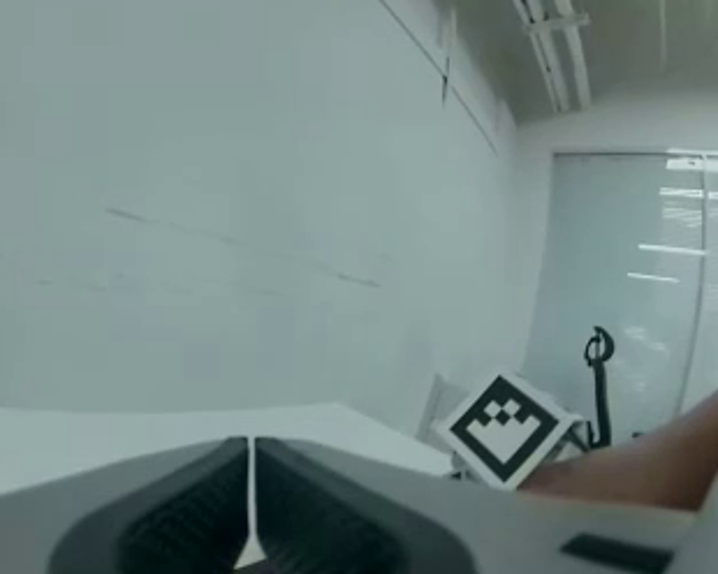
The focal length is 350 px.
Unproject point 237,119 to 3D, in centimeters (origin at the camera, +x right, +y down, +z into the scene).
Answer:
(-28.2, -41.7, 76.4)

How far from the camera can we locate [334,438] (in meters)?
0.576

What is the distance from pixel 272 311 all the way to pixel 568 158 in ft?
8.420

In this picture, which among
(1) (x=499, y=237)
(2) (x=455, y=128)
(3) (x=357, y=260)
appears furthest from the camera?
(1) (x=499, y=237)

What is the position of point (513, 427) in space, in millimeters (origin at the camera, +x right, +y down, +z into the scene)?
(102, 89, 223)

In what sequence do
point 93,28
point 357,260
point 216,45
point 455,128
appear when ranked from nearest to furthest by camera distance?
point 93,28, point 216,45, point 357,260, point 455,128

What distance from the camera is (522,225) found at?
2.563 m

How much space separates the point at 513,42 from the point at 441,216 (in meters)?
2.170

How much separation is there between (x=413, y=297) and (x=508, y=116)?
1.864m

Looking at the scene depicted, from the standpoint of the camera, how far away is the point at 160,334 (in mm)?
680

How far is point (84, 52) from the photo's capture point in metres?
0.455

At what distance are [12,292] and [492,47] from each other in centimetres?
299.0

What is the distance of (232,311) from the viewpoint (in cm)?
82.9

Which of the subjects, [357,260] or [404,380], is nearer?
[357,260]

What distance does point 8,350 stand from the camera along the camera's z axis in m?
0.426

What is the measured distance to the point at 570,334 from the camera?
2.344 meters

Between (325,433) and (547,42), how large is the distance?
2494 mm

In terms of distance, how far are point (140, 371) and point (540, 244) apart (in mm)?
2600

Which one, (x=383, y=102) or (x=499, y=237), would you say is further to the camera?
(x=499, y=237)

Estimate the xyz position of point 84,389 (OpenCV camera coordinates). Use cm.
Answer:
(-54.2, 22.5, 55.4)

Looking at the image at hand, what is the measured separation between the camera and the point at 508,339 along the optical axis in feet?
8.296

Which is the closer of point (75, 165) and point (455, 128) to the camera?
point (75, 165)

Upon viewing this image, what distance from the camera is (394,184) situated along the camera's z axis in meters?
1.331
